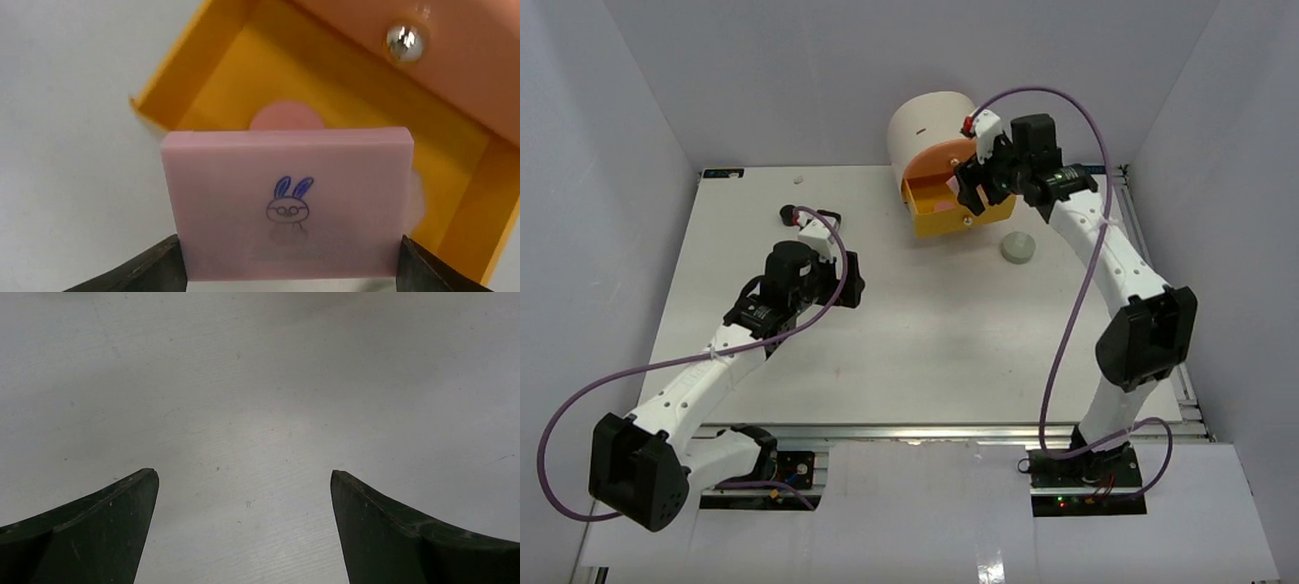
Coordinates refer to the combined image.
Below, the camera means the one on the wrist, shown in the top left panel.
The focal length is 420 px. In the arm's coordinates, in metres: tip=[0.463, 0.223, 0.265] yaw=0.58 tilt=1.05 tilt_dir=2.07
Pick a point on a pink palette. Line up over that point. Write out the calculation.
Pink palette: at (289, 205)
Where the gripper would land: (292, 245)
Gap right in the picture ≈ -0.003 m
Gap up in the picture ≈ 0.012 m
Picture right, in the arm's axes = (cos(yaw), sin(yaw)) = (cos(0.58), sin(0.58)) = (0.836, 0.548)
Picture up, in the arm's axes = (-sin(yaw), cos(yaw)) = (-0.548, 0.836)
Move = gap right × picture right + gap up × picture up = -0.003 × (0.836, 0.548) + 0.012 × (-0.548, 0.836) = (-0.009, 0.008) m
Target = tip + move = (0.463, 0.223) + (-0.009, 0.008) = (0.454, 0.231) m
Length of the move = √((-0.009)² + 0.008²) = 0.012 m
Lined up before moving (within 0.02 m)? 0.012 < 0.02, so yes
